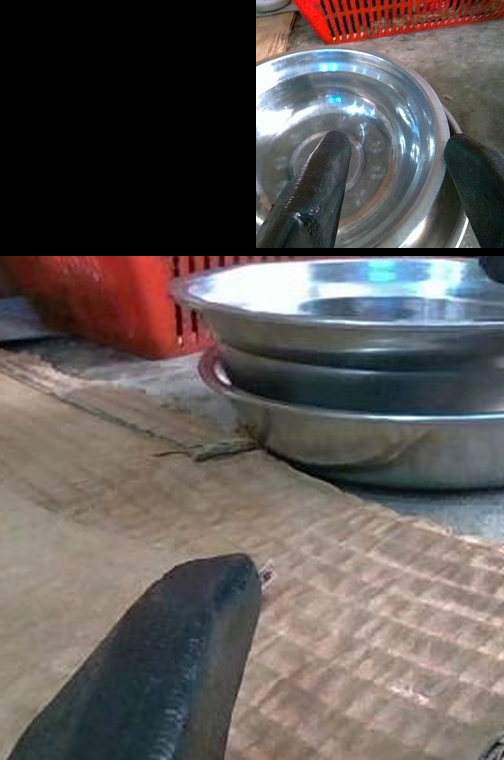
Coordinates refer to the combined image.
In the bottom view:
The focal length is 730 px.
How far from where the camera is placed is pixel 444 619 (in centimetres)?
13.7

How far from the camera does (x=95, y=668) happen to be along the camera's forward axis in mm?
77

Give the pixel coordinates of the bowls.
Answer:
[430,359]

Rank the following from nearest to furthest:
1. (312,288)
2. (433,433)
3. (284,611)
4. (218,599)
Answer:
(218,599) < (284,611) < (433,433) < (312,288)

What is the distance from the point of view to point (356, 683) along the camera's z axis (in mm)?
124

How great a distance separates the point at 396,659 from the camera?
129mm

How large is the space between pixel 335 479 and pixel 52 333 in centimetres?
32.9

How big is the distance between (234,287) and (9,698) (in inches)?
7.52

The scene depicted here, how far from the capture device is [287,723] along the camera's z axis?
0.118 metres

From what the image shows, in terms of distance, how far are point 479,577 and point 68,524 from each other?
105 mm

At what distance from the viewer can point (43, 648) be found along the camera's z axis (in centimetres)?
14.2

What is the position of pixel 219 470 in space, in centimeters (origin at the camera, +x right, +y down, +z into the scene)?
(-0.9, -1.1, 22.1)

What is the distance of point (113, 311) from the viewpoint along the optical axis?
1.340 feet

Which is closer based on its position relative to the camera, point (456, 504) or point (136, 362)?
point (456, 504)

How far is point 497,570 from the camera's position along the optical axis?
0.147 metres

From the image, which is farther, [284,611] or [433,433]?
[433,433]

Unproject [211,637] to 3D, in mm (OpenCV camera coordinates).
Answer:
(-5, 15, 86)
